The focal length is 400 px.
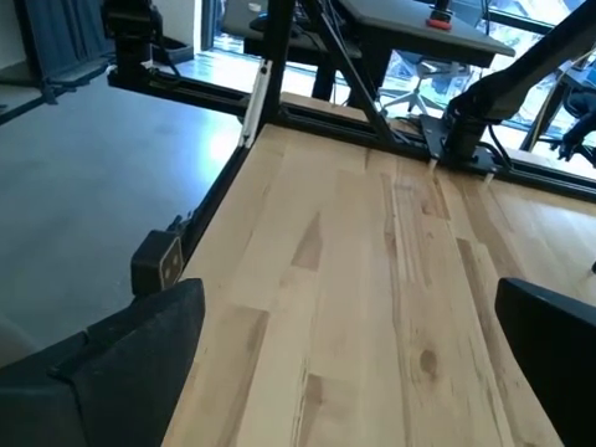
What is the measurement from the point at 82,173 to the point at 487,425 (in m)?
2.021

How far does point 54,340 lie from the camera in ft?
4.058

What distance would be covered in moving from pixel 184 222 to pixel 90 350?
368 millimetres

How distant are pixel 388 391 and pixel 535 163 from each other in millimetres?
664

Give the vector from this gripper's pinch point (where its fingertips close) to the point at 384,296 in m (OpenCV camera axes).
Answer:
(0.077, 0.060, 0.323)

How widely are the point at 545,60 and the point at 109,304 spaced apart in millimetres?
1370

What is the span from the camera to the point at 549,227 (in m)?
0.615

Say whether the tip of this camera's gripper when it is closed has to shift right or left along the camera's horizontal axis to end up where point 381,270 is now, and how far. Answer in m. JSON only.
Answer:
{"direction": "right", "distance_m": 0.082}

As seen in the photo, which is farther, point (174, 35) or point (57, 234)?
point (174, 35)

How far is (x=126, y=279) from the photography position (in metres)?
1.468

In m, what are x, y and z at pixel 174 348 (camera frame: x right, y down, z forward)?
(-0.027, 0.027, 0.090)

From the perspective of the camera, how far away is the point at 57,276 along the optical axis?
4.688 feet

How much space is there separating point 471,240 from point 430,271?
0.363 feet

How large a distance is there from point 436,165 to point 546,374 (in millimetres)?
675

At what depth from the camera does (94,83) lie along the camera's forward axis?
9.193 ft

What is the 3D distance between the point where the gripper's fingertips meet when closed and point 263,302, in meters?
0.297

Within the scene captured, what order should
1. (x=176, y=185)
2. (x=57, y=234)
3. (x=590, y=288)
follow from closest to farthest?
(x=590, y=288) < (x=57, y=234) < (x=176, y=185)

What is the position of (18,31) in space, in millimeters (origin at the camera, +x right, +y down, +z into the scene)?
(-1740, -1195, 2587)

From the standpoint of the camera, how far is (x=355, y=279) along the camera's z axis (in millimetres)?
444

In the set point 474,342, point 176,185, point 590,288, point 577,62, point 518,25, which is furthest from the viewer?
point 518,25

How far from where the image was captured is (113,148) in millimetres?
2162

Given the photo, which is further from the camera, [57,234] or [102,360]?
[57,234]

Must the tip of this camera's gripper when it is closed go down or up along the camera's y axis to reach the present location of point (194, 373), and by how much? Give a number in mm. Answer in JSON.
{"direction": "down", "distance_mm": 100}

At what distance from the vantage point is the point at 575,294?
0.492 m

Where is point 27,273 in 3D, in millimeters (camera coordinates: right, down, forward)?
(-921, 172, 1418)

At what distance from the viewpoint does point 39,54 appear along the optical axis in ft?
8.313

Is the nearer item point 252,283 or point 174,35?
point 252,283
